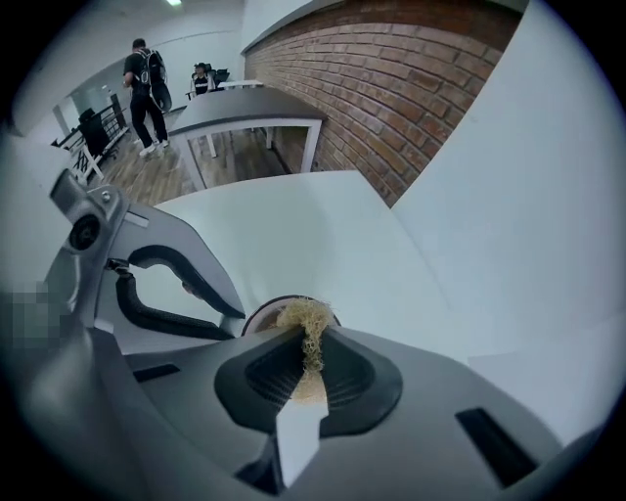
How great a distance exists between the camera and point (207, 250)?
0.310 feet

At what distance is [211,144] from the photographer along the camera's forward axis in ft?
4.176

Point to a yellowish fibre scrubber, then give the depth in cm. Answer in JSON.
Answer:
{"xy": [303, 316], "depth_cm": 9.9}

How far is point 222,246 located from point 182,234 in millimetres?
139

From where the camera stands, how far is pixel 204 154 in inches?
53.13

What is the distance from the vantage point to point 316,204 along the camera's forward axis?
28.9cm

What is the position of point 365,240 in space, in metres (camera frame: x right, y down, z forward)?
(0.099, -0.022, 0.277)

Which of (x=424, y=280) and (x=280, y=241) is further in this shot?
(x=424, y=280)

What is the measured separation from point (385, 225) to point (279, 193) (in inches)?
9.43

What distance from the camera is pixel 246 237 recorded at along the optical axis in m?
0.224

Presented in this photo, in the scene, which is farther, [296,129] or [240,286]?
[296,129]

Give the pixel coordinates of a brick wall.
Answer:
[391,88]

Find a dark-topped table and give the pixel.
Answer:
(245, 110)

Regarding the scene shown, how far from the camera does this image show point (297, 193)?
29.1 cm

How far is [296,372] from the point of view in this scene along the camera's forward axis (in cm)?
9.3

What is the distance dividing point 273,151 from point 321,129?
3.579 ft

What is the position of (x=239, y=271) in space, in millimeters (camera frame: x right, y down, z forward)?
(-108, 29, 199)

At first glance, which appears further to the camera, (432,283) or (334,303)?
(432,283)

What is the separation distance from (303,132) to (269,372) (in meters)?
1.182

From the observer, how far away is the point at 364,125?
19.61 inches
